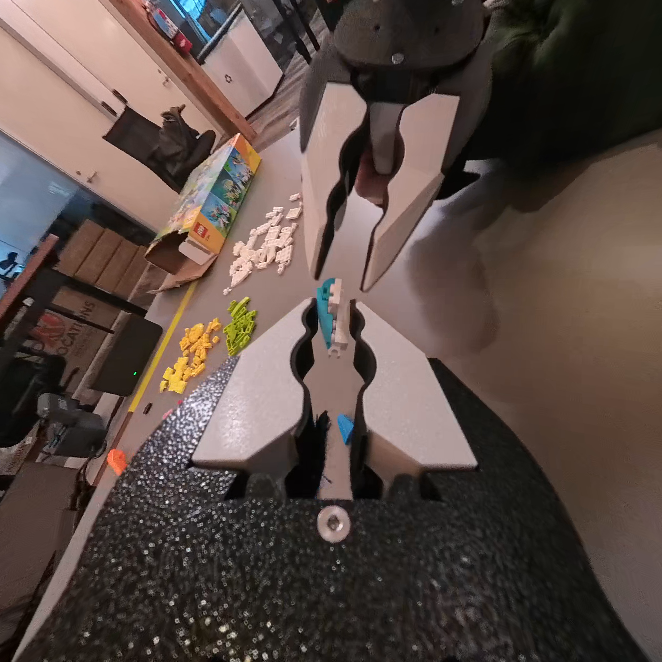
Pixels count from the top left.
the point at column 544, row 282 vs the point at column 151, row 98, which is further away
the point at column 151, row 98
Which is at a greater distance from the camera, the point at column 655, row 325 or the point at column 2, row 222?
the point at column 2, row 222
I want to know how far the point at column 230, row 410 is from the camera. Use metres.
approx. 0.08 metres
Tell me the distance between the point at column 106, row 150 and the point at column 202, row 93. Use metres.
approx. 1.45 metres
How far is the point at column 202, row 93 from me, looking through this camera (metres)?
approx. 2.82 metres
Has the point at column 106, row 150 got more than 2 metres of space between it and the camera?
yes
